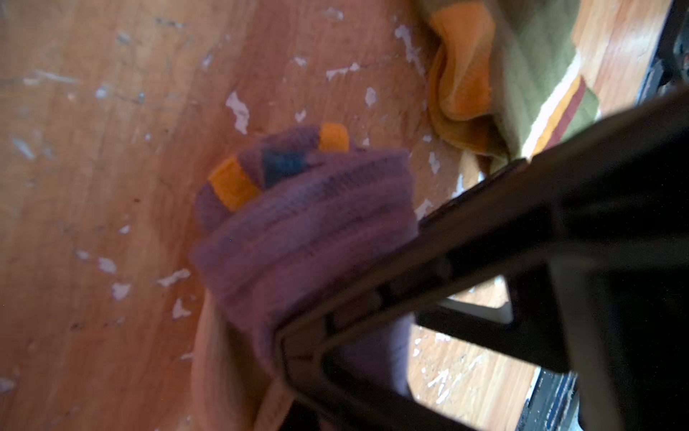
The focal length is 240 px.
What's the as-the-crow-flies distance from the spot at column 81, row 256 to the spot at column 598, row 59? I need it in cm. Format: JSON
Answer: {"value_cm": 28.5}
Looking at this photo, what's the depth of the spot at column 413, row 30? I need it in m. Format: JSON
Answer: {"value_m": 0.100}
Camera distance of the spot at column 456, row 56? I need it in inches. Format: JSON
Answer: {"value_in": 3.3}
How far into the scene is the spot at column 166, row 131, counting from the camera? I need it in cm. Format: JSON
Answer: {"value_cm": 7.1}
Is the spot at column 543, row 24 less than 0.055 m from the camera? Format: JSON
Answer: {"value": false}
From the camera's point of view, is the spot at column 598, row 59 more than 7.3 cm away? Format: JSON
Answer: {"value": true}
